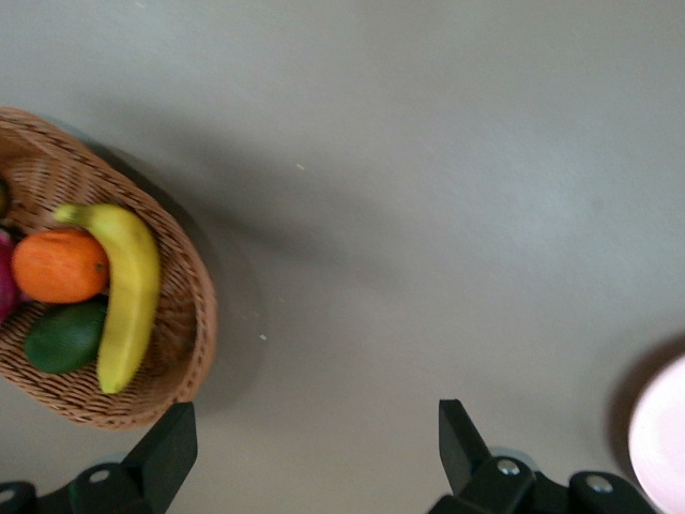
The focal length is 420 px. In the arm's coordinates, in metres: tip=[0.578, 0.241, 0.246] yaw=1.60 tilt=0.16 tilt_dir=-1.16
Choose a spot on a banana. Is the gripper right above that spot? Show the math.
Banana: pixel (126, 240)
Going straight down, the gripper lands at: (369, 274)
Error right in the image ≈ -0.209 m
Error up in the image ≈ 0.042 m
Image right, in the arm's axes = (cos(yaw), sin(yaw)) = (cos(1.60), sin(1.60)) = (-0.029, 1.000)
Image up, in the arm's axes = (-sin(yaw), cos(yaw)) = (-1.000, -0.029)
Move = error right × image right + error up × image up = -0.209 × (-0.029, 1.000) + 0.042 × (-1.000, -0.029) = (-0.036, -0.210) m
New position = tip + move = (0.578, 0.241) + (-0.036, -0.210) = (0.542, 0.031) m
Distance to move = √((-0.036)² + (-0.210)²) = 0.213 m
Lined up (within 0.02 m)? 0.213 ≥ 0.02, so no
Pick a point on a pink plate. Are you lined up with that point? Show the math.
Pink plate: pixel (657, 423)
Going straight down, the gripper lands at: (369, 274)
Error right in the image ≈ 0.271 m
Error up in the image ≈ -0.137 m
Image right, in the arm's axes = (cos(yaw), sin(yaw)) = (cos(1.60), sin(1.60)) = (-0.029, 1.000)
Image up, in the arm's axes = (-sin(yaw), cos(yaw)) = (-1.000, -0.029)
Move = error right × image right + error up × image up = 0.271 × (-0.029, 1.000) + (-0.137) × (-1.000, -0.029) = (0.129, 0.275) m
New position = tip + move = (0.578, 0.241) + (0.129, 0.275) = (0.707, 0.516) m
Distance to move = √(0.129² + 0.275²) = 0.304 m
Lined up (within 0.02 m)? 0.304 ≥ 0.02, so no
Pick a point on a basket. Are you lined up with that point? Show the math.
Basket: pixel (48, 170)
Going straight down, the gripper lands at: (369, 274)
Error right in the image ≈ -0.323 m
Error up in the image ≈ 0.106 m
Image right, in the arm's axes = (cos(yaw), sin(yaw)) = (cos(1.60), sin(1.60)) = (-0.029, 1.000)
Image up, in the arm's axes = (-sin(yaw), cos(yaw)) = (-1.000, -0.029)
Move = error right × image right + error up × image up = -0.323 × (-0.029, 1.000) + 0.106 × (-1.000, -0.029) = (-0.097, -0.326) m
New position = tip + move = (0.578, 0.241) + (-0.097, -0.326) = (0.481, -0.085) m
Distance to move = √((-0.097)² + (-0.326)²) = 0.340 m
Lined up (within 0.02 m)? 0.340 ≥ 0.02, so no
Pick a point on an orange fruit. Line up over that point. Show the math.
Orange fruit: pixel (60, 267)
Going straight down, the gripper lands at: (369, 274)
Error right in the image ≈ -0.271 m
Error up in the image ≈ 0.019 m
Image right, in the arm's axes = (cos(yaw), sin(yaw)) = (cos(1.60), sin(1.60)) = (-0.029, 1.000)
Image up, in the arm's axes = (-sin(yaw), cos(yaw)) = (-1.000, -0.029)
Move = error right × image right + error up × image up = -0.271 × (-0.029, 1.000) + 0.019 × (-1.000, -0.029) = (-0.011, -0.272) m
New position = tip + move = (0.578, 0.241) + (-0.011, -0.272) = (0.567, -0.031) m
Distance to move = √((-0.011)² + (-0.272)²) = 0.272 m
Lined up to begin with (within 0.02 m)? 0.272 ≥ 0.02, so no
